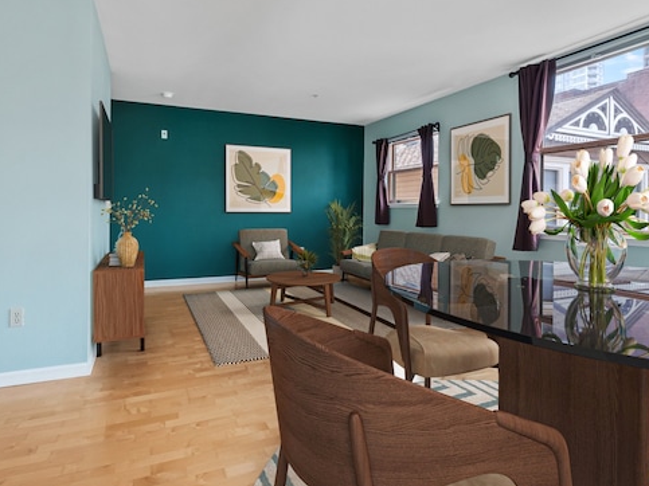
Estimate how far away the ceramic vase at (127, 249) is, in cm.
299.2
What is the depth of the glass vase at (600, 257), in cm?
137.5
